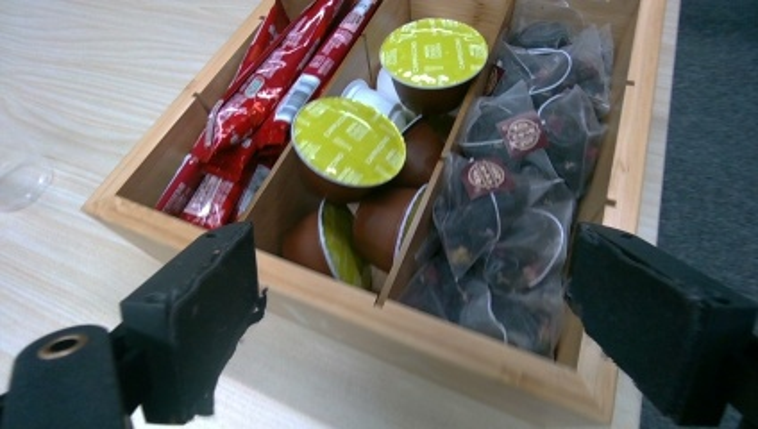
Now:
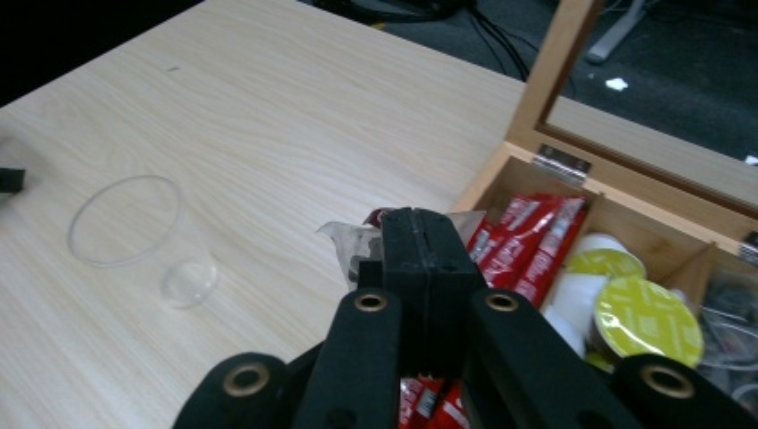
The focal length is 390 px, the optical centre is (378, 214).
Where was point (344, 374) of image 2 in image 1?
on the gripper
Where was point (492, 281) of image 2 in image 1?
[281, 60]
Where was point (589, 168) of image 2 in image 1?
out of view
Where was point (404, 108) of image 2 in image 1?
out of view
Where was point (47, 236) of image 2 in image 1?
out of view
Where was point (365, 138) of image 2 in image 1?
[206, 17]
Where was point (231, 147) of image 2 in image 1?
[63, 57]
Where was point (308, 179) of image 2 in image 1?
[146, 66]
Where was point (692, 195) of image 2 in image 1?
out of view
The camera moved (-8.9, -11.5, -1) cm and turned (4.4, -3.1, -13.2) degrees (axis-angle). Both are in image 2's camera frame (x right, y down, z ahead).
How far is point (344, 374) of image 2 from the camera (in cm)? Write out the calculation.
Same point in image 1: it moves with the camera, so can't triangulate
Estimated depth ≈ 5.6 cm
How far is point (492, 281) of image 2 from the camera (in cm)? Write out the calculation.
Same point in image 1: (281, 60)
Lens distortion: small
Without the rotation = (281, 60) rotated by (-4.4, 3.1, 13.2) degrees = (338, 80)
Parallax in y = 80 - 281 = -201 px
Pixels from centre = 80 - 214 = -134 px
Depth = (focal length × move down - pixels from centre × move ahead) / parallax = (390 × (-11.5) - (-134) × (-1)) / (-201) = (-4485 - 134) / (-201) = -4619 / (-201) = 23.0 cm
